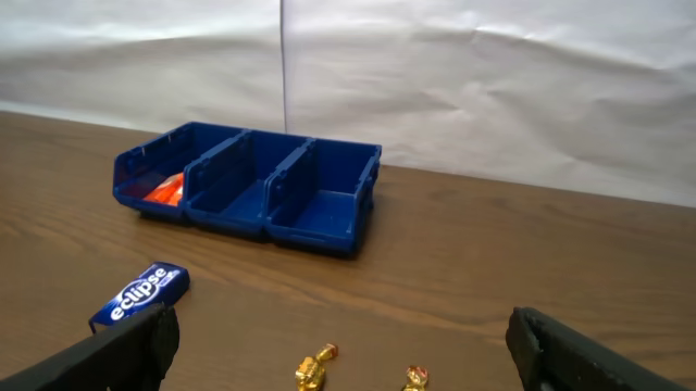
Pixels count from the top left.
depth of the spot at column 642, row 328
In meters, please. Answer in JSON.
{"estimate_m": 0.326}
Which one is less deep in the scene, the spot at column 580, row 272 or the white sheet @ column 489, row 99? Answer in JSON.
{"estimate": "spot at column 580, row 272"}
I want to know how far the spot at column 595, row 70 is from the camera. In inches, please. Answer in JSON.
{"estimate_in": 19.6}
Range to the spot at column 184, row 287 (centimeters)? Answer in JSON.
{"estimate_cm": 33.4}
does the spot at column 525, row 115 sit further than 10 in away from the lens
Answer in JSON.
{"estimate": true}
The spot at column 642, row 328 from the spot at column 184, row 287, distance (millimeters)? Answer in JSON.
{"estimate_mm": 427}
